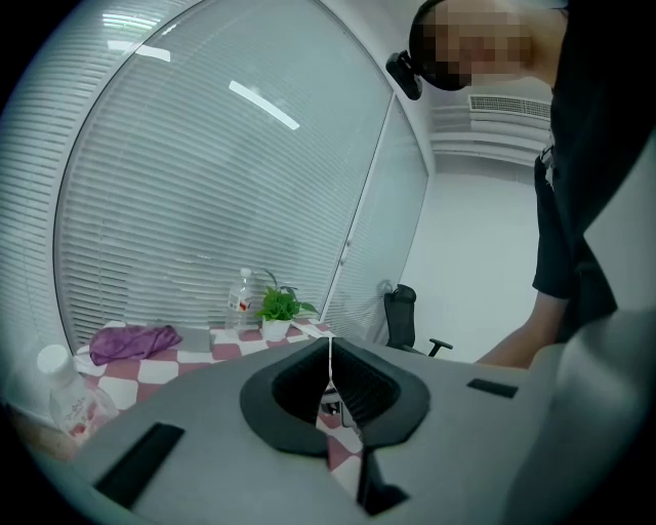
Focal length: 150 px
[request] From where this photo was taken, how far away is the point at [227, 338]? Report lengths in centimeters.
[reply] about 40.8 cm
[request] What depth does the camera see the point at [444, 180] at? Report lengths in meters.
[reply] about 1.569 m
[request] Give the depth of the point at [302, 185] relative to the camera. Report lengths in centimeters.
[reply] about 56.4 cm
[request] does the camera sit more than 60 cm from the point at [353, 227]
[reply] yes
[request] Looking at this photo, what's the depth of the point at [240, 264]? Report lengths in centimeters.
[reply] about 48.7 cm
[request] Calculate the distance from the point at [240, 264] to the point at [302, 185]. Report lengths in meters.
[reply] about 0.375 m
